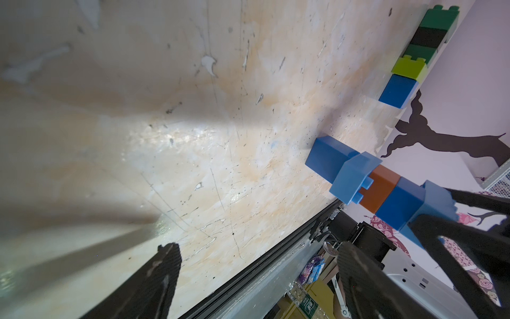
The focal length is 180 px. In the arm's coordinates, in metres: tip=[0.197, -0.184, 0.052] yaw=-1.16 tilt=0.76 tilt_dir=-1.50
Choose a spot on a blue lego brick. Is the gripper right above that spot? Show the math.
Blue lego brick: at (353, 178)
Where the gripper would land: (213, 201)
Gap right in the image ≈ 0.104 m
Gap up in the image ≈ -0.015 m, ignoring height (the point only appears above the landing spot because of the viewpoint)
Image right, in the arm's axes = (cos(yaw), sin(yaw)) = (cos(-1.16), sin(-1.16)) = (0.399, -0.917)
Image up, in the arm's axes = (-sin(yaw), cos(yaw)) = (0.917, 0.399)
Move = gap right × image right + gap up × image up = 0.104 × (0.399, -0.917) + (-0.015) × (0.917, 0.399) = (0.028, -0.101) m
Goal = tip + move = (0.197, -0.184) + (0.028, -0.101) = (0.225, -0.285) m
Length of the move = √(0.028² + (-0.101)²) = 0.105 m
Lined up (within 0.02 m)? 0.105 ≥ 0.02, so no
